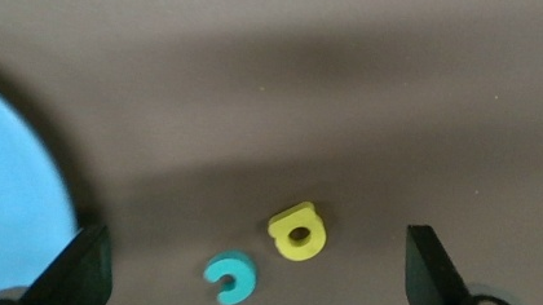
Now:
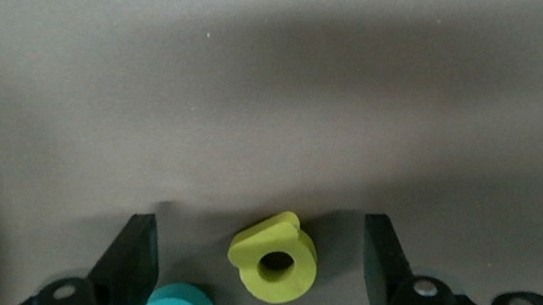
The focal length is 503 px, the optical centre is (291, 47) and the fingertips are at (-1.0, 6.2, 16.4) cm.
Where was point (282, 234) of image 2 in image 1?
[304, 216]
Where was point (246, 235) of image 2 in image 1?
[279, 217]
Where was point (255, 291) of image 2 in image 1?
[285, 253]
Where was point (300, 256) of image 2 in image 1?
[315, 229]
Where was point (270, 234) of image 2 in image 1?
[296, 216]
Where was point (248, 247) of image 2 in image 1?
[281, 225]
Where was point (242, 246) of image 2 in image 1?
[277, 224]
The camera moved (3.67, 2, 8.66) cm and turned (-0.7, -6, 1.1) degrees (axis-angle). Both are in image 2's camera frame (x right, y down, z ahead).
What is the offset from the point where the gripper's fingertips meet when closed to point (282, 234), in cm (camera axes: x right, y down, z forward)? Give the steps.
Match in image 1: (304, 216)
Lens distortion: small
Corrected for the turn = (304, 216) rotated by (0.7, 6, -1.1) degrees = (360, 210)
Shift in x = 360 - 282 = 78 px
Pixels from centre = 360 - 291 = 69 px
Depth = (focal length * move right - pixels from centre * move ahead) / shift = (503 * 3.67 - 69 * 8.66) / 78 = (1846.01 - 597.54) / 78 = 1248.47 / 78 = 16.0 cm
Right of the camera = (x - centre x) * depth / focal length = (282 - 291) * 16.0 / 503 = -0.3 cm
Down from the camera = (y - centre y) * depth / focal length = (234 - 47) * 16.0 / 503 = 5.9 cm
From the fingertips = (right, down, depth) - fingertips = (-0.3, 5.9, 16.0) - (-1.0, 6.2, 16.4) = (0.7, -0.3, -0.4) cm
Would closing now pinch that exact spot? yes
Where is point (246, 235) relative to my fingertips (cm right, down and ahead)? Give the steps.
Match in image 1: (279, 217)
Lens distortion: small
Corrected for the turn = (279, 217) rotated by (0.7, 6, -1.1) degrees = (335, 210)
Shift in x = 335 - 246 = 89 px
Pixels from centre = 335 - 291 = 44 px
Depth = (focal length * move right - pixels from centre * move ahead) / shift = (503 * 3.67 - 44 * 8.66) / 89 = (1846.01 - 381.04) / 89 = 1464.97 / 89 = 16.5 cm
Right of the camera = (x - centre x) * depth / focal length = (246 - 291) * 16.5 / 503 = -1.5 cm
Down from the camera = (y - centre y) * depth / focal length = (235 - 47) * 16.5 / 503 = 6.2 cm
From the fingertips = (right, down, depth) - fingertips = (-1.5, 6.2, 16.5) - (-1.0, 6.2, 16.4) = (-0.5, 0.0, 0.1) cm
Would closing now pinch that exact spot? yes
